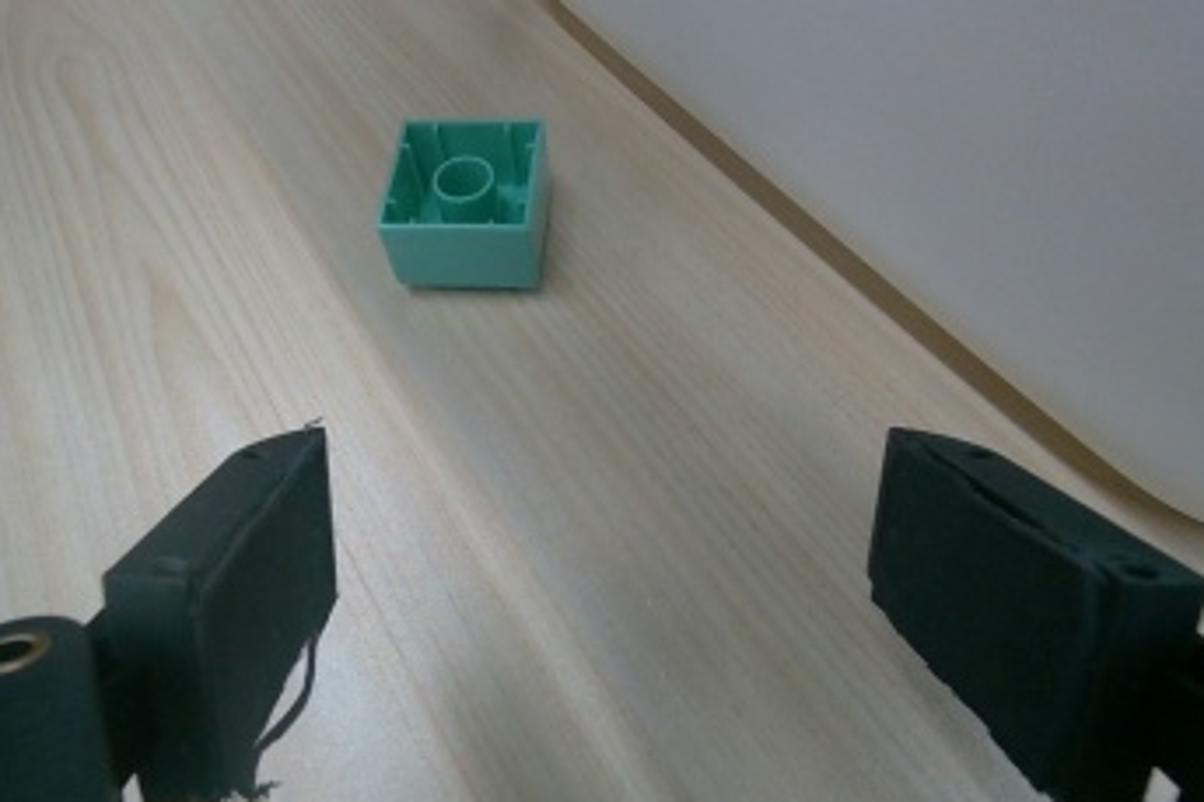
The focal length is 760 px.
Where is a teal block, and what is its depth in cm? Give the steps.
Pixel: (467, 201)
Edge pixels: (463, 120), (463, 285)
Size in pixels = 285 - 120 = 165 px
Actual size ~ 3.6 cm
Distance = focal length * actual size / size in pixels = 760 * 3.6 / 165 = 16.6 cm
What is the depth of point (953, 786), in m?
0.12
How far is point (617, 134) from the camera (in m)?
0.19
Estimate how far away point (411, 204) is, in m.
0.17
